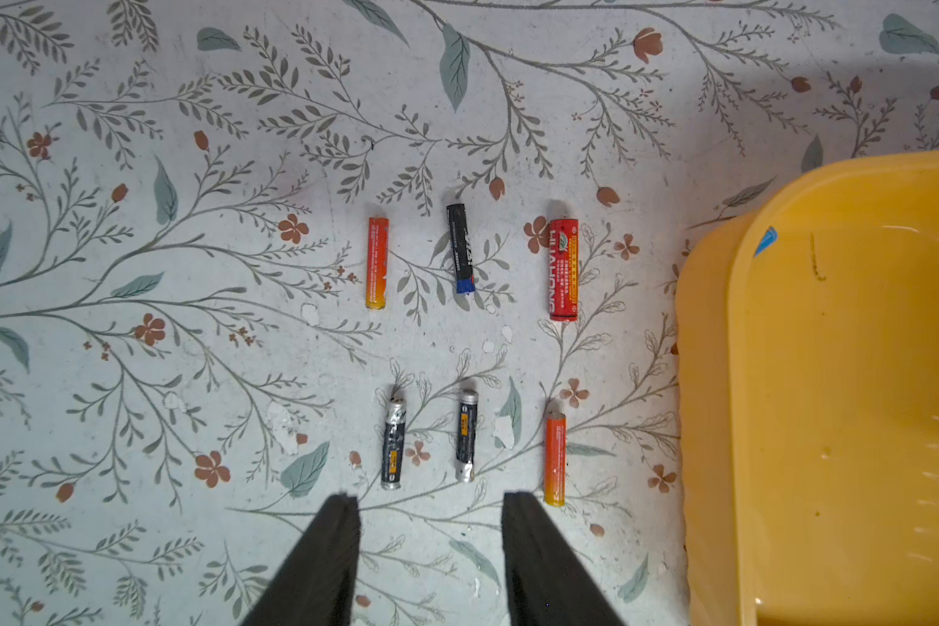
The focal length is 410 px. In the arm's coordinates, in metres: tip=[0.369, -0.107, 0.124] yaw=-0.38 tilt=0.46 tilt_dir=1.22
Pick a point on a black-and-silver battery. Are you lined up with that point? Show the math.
Black-and-silver battery: pixel (393, 427)
Where the gripper would land: (445, 380)
Offset right in the image ≈ -0.025 m
Offset up in the image ≈ -0.020 m
Image right, in the arm's axes = (cos(yaw), sin(yaw)) = (cos(-0.38), sin(-0.38)) = (0.929, -0.371)
Image up, in the arm's axes = (-sin(yaw), cos(yaw)) = (0.371, 0.929)
Move = offset right × image right + offset up × image up = -0.025 × (0.929, -0.371) + (-0.020) × (0.371, 0.929) = (-0.031, -0.009) m
Goal = tip + move = (0.369, -0.107) + (-0.031, -0.009) = (0.338, -0.116) m
Length of the move = √((-0.031)² + (-0.009)²) = 0.032 m
Lined up (within 0.02 m)? 0.032 ≥ 0.02, so no
